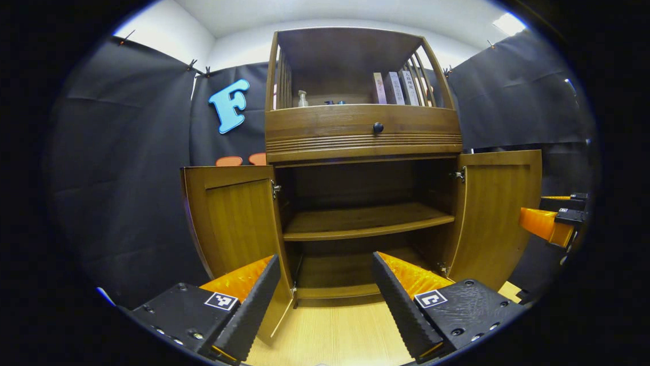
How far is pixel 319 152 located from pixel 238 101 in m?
0.750

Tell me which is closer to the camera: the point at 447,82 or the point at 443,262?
the point at 443,262

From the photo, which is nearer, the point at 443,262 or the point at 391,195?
the point at 443,262

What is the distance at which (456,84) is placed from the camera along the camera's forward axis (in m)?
0.880

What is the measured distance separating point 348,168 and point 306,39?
63.9cm

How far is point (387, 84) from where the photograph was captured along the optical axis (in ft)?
2.000

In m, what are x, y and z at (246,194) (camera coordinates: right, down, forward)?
(-0.137, 0.024, 0.300)

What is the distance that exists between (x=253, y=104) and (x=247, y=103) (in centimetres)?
3.7

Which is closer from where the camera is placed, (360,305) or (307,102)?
(360,305)

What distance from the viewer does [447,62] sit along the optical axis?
2.929 ft

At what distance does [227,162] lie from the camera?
0.856 metres

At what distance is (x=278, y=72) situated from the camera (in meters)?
0.480

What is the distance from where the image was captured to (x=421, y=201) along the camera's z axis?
702 millimetres

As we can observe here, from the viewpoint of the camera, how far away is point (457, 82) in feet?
2.817

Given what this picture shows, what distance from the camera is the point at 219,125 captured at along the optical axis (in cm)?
83.3

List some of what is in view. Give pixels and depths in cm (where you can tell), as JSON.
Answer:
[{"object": "small bottle", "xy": [302, 99], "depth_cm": 71.0}, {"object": "pale wooden floor", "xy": [335, 334]}, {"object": "inner shelf", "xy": [364, 220], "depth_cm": 56.4}, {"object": "shoe cabinet", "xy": [363, 131], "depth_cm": 41.3}]

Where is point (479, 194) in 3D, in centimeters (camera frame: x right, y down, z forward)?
(39.8, 3.7, 34.8)

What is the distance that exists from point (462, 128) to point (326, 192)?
1.088 metres
